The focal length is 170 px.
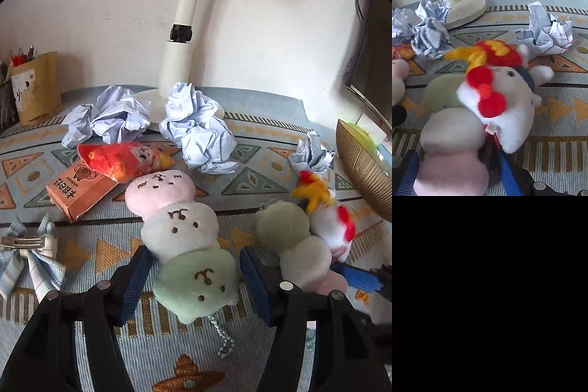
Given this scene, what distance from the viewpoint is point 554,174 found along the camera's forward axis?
0.112m

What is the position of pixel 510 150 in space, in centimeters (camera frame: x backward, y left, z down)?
(-11.0, -1.5, 3.6)

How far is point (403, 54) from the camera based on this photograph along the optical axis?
20.9 centimetres

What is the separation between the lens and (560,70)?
0.581 ft

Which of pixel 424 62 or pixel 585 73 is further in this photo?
pixel 424 62

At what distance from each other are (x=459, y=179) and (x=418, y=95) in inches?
4.62

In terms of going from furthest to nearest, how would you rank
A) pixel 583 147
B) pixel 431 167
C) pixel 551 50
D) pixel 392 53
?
pixel 392 53, pixel 551 50, pixel 583 147, pixel 431 167

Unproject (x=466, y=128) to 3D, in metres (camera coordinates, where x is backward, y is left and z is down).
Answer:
(-0.112, 0.016, 0.021)

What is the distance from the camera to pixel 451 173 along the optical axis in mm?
95

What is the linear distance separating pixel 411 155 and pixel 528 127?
0.259 feet

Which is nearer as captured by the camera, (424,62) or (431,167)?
(431,167)

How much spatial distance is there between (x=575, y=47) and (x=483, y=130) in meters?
0.175

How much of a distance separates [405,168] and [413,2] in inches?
17.35

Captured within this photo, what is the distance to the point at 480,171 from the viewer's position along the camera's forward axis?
0.100 meters

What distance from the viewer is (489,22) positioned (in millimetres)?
259

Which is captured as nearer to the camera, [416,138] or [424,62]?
[416,138]

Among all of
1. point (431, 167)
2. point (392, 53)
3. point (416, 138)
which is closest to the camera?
point (431, 167)

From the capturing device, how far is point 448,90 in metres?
0.133

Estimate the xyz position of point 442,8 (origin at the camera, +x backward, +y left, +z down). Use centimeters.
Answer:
(-21.5, 6.3, -13.4)

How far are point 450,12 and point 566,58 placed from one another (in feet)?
0.698

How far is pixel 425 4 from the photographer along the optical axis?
0.669 ft

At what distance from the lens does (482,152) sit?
0.425 ft

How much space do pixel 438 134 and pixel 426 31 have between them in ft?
0.444
